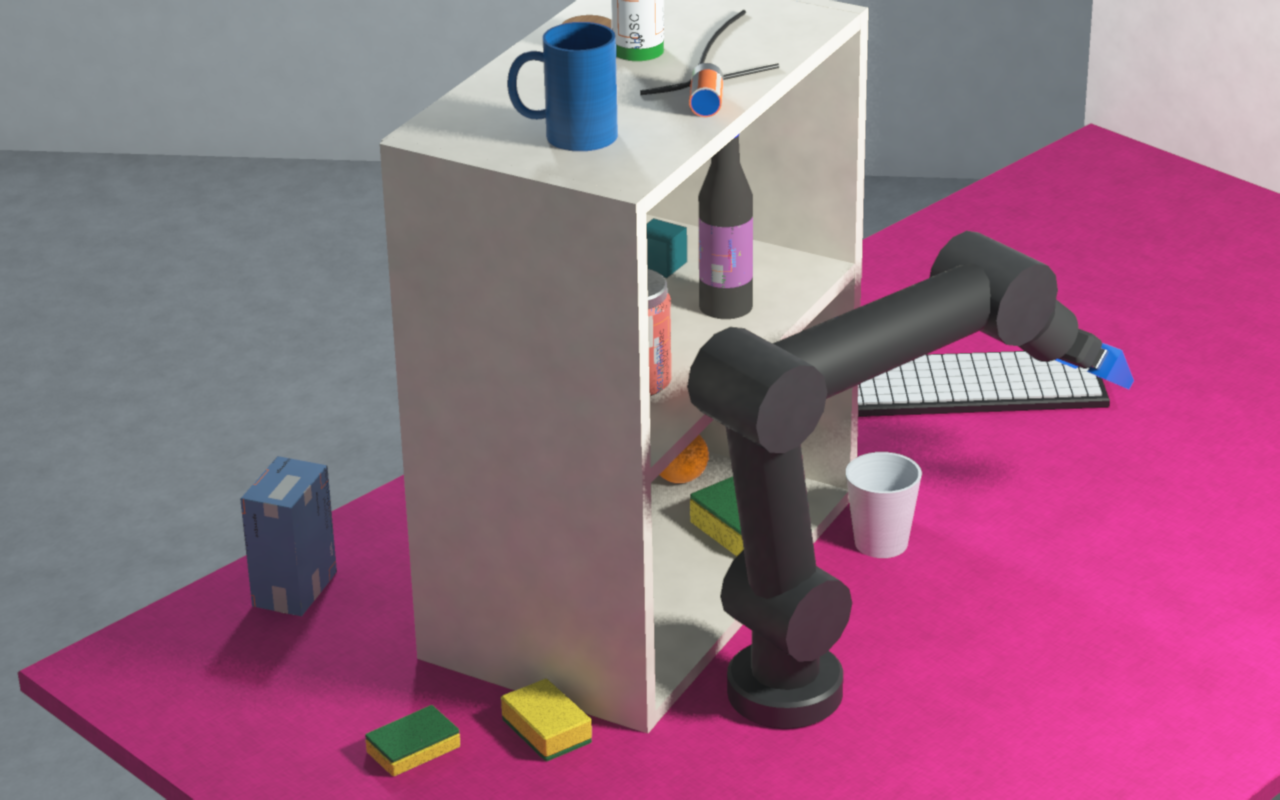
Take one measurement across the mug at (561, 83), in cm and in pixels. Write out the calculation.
True size ~ 12.4 cm
Opposite edges: (560, 24), (563, 149)
Size in pixels = sqrt((563 - 560)**2 + (149 - 24)**2) = 125 px
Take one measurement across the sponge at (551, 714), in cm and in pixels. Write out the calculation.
True size ~ 6.6 cm
Opposite edges: (526, 741), (567, 698)
Size in pixels = sqrt((567 - 526)**2 + (741 - 698)**2) = 59 px
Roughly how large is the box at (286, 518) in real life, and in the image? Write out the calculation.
True size ~ 18.0 cm
Opposite edges: (281, 457), (295, 614)
Size in pixels = sqrt((295 - 281)**2 + (614 - 457)**2) = 158 px
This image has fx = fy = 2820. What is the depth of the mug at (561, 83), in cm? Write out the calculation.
Depth = focal length * true size / size in pixels = 2820 * 12.4 / 125 = 279.7 cm
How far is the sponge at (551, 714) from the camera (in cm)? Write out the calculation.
Depth = focal length * true size / size in pixels = 2820 * 6.6 / 59 = 315.5 cm
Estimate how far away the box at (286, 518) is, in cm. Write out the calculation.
Depth = focal length * true size / size in pixels = 2820 * 18.0 / 158 = 321.3 cm
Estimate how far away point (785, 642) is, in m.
2.955
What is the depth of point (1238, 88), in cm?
405.6
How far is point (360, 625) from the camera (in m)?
3.202
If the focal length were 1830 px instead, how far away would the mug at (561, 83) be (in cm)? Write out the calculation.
Depth = focal length * true size / size in pixels = 1830 * 12.4 / 125 = 181.5 cm
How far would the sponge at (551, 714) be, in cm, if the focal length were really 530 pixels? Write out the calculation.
Depth = focal length * true size / size in pixels = 530 * 6.6 / 59 = 59.3 cm
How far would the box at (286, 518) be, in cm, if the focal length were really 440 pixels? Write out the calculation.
Depth = focal length * true size / size in pixels = 440 * 18.0 / 158 = 50.1 cm
